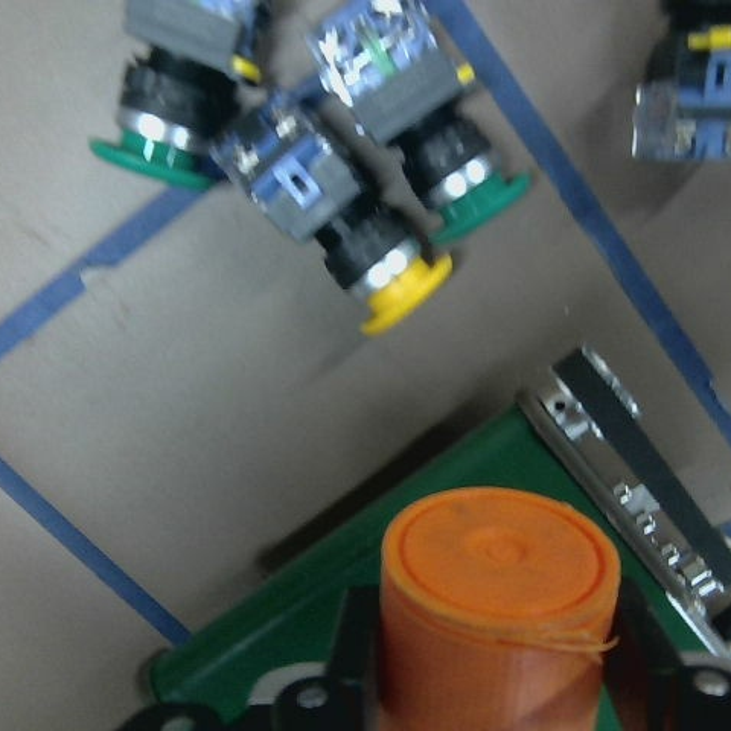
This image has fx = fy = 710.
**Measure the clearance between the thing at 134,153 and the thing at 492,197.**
70 millimeters.

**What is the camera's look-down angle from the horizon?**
72 deg.

